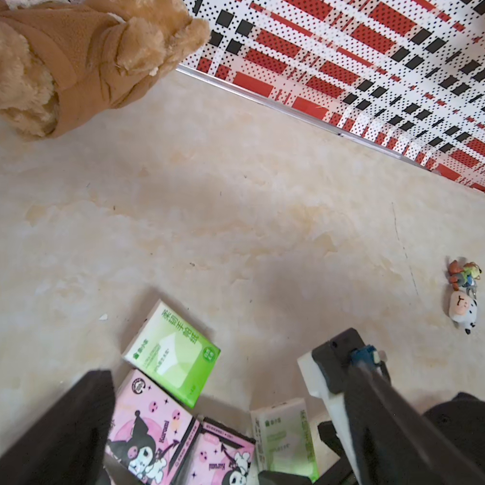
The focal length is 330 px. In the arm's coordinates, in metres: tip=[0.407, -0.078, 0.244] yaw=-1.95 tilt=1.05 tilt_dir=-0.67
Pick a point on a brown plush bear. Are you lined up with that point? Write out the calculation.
Brown plush bear: at (54, 61)
Where the gripper would land if it went straight down: (107, 392)
Offset right in the image ≈ -0.094 m
Offset up in the image ≈ 0.219 m
Image right, in the arm's axes = (cos(yaw), sin(yaw)) = (cos(-1.95), sin(-1.95)) = (-0.370, -0.929)
Image up, in the arm's axes = (-sin(yaw), cos(yaw)) = (0.929, -0.370)
Move = offset right × image right + offset up × image up = -0.094 × (-0.370, -0.929) + 0.219 × (0.929, -0.370) = (0.238, 0.006) m
Goal = tip + move = (0.407, -0.078) + (0.238, 0.006) = (0.645, -0.072) m
Distance to move = √(0.238² + 0.006²) = 0.238 m
Lined up (within 0.02 m)? 0.238 ≥ 0.02, so no
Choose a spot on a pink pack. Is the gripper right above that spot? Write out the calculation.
Pink pack: at (154, 429)
Where the gripper would land if it went straight down: (107, 392)
Offset right in the image ≈ 0.035 m
Offset up in the image ≈ -0.024 m
Image right, in the arm's axes = (cos(yaw), sin(yaw)) = (cos(-1.95), sin(-1.95)) = (-0.370, -0.929)
Image up, in the arm's axes = (-sin(yaw), cos(yaw)) = (0.929, -0.370)
Move = offset right × image right + offset up × image up = 0.035 × (-0.370, -0.929) + (-0.024) × (0.929, -0.370) = (-0.035, -0.024) m
Goal = tip + move = (0.407, -0.078) + (-0.035, -0.024) = (0.372, -0.102) m
Distance to move = √((-0.035)² + (-0.024)²) = 0.042 m
Lined up (within 0.02 m)? 0.042 ≥ 0.02, so no
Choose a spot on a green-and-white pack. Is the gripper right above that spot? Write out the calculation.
Green-and-white pack: at (170, 352)
Where the gripper would land if it went straight down: (107, 392)
Offset right in the image ≈ 0.044 m
Offset up in the image ≈ 0.029 m
Image right, in the arm's axes = (cos(yaw), sin(yaw)) = (cos(-1.95), sin(-1.95)) = (-0.370, -0.929)
Image up, in the arm's axes = (-sin(yaw), cos(yaw)) = (0.929, -0.370)
Move = offset right × image right + offset up × image up = 0.044 × (-0.370, -0.929) + 0.029 × (0.929, -0.370) = (0.011, -0.052) m
Goal = tip + move = (0.407, -0.078) + (0.011, -0.052) = (0.418, -0.130) m
Distance to move = √(0.011² + (-0.052)²) = 0.053 m
Lined up (within 0.02 m)? 0.053 ≥ 0.02, so no
